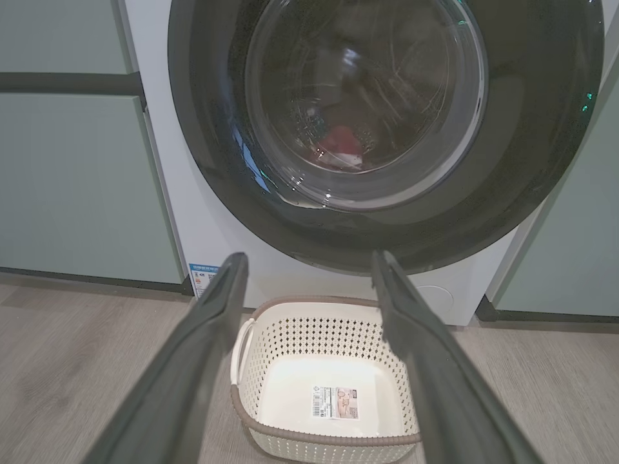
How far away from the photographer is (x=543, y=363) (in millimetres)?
644

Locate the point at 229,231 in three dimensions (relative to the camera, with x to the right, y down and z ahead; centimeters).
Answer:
(-14.6, -0.2, 58.3)

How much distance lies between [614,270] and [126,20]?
35.25 inches

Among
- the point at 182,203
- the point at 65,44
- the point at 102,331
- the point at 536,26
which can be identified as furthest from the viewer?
the point at 102,331

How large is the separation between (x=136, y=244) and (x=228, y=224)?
210 mm

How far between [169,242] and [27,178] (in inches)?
10.62

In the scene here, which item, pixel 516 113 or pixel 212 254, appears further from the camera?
pixel 212 254

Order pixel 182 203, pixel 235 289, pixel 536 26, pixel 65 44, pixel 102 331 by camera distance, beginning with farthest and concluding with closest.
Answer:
1. pixel 102 331
2. pixel 182 203
3. pixel 65 44
4. pixel 536 26
5. pixel 235 289

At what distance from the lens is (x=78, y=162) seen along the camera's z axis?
0.532 meters

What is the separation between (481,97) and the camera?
391 mm

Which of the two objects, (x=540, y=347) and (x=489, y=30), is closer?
(x=489, y=30)

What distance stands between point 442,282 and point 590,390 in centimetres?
36.6

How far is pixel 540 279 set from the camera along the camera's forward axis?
0.591 meters

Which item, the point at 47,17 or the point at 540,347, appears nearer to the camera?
the point at 47,17

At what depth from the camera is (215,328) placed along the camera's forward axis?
0.266 feet

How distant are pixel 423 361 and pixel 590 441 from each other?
727 millimetres

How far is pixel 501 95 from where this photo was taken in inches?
14.88

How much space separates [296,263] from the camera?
61.6cm

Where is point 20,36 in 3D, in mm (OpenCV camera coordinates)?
(-397, -268, 414)

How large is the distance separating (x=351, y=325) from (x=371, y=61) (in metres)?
0.445

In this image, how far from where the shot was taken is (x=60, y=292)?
804mm

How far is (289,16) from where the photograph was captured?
39.1cm

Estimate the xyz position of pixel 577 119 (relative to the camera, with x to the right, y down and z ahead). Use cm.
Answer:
(29.0, -12.2, 32.5)
